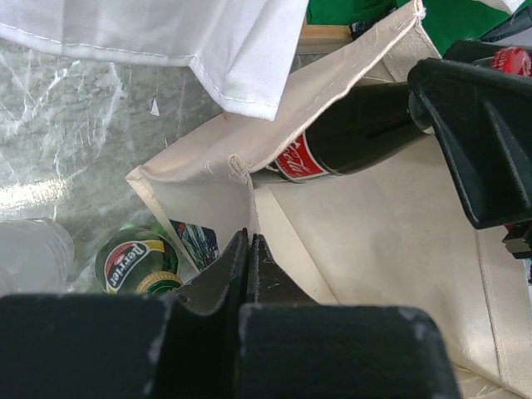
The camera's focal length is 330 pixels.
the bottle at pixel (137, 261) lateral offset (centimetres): left: 8.3
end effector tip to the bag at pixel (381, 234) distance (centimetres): 23.6
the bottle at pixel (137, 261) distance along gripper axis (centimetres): 2.8
